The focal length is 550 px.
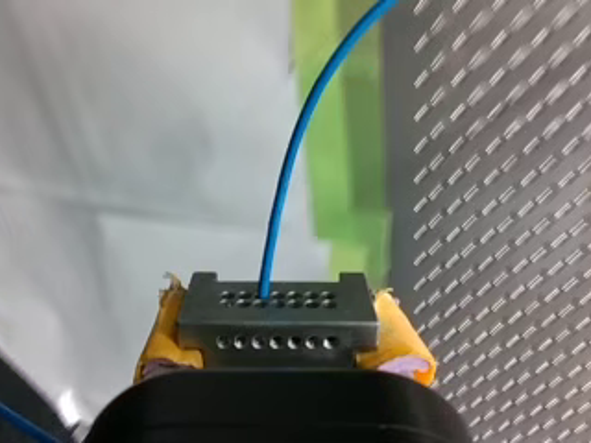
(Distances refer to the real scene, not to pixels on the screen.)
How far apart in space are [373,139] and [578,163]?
0.114 metres

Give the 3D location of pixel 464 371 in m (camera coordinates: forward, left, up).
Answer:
(0.404, -0.121, -0.108)

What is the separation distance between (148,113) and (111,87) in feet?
0.103

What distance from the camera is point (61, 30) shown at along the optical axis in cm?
37.6

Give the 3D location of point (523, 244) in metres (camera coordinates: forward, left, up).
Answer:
(0.350, -0.140, -0.014)

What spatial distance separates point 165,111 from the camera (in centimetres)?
37.9

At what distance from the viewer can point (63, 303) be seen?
0.512 m

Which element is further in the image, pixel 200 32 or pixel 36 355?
pixel 36 355

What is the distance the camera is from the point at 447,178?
34.3 cm

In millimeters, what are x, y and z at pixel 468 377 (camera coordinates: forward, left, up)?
(405, -124, -112)

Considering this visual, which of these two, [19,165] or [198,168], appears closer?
[198,168]

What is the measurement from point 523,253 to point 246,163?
186 millimetres

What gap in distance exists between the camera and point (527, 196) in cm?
33.6

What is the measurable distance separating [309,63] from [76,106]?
0.180 m

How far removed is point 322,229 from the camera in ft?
1.254

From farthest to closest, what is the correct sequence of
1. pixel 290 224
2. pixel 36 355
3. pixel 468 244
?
pixel 36 355 > pixel 290 224 > pixel 468 244

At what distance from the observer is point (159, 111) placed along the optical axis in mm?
380

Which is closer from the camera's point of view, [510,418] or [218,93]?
[218,93]

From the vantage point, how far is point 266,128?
36.1 centimetres

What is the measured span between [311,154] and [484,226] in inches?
4.59

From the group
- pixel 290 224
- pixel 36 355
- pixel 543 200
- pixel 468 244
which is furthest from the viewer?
pixel 36 355

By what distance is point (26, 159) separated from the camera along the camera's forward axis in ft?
1.442

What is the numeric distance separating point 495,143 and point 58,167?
321 millimetres
